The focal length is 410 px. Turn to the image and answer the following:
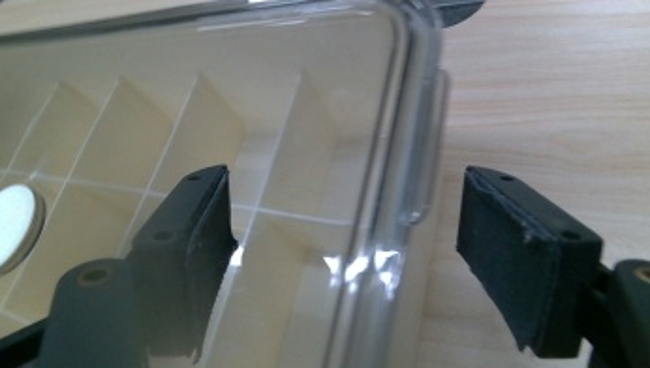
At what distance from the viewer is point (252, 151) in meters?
0.22

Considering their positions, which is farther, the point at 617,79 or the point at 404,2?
the point at 617,79

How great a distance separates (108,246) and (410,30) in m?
0.18

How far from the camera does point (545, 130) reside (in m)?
0.17

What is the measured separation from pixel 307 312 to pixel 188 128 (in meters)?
0.10

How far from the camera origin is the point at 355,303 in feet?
0.34

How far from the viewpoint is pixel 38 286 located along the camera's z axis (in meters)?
0.18

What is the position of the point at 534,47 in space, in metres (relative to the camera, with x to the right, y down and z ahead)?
(0.097, -0.063, 0.190)

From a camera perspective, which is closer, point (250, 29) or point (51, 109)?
point (250, 29)

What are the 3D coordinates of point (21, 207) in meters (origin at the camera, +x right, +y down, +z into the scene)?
(-0.159, 0.012, 0.207)

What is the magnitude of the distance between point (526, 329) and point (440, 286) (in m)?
0.08

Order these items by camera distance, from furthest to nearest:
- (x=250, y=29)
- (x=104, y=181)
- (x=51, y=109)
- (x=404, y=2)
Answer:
(x=51, y=109) → (x=104, y=181) → (x=250, y=29) → (x=404, y=2)

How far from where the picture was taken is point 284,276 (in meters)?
0.17

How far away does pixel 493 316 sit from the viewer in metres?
0.15

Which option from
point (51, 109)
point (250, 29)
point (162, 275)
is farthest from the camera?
point (51, 109)

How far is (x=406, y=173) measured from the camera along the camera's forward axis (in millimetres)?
112

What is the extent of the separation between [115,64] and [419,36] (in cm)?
16.2

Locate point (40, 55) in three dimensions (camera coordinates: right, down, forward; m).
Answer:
(-0.159, -0.072, 0.218)

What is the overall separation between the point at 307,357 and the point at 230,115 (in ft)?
0.40

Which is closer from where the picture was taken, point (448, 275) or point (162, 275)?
point (162, 275)

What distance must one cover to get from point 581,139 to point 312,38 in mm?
115

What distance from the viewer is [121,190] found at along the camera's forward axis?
17.9cm

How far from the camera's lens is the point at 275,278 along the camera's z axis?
0.16 m
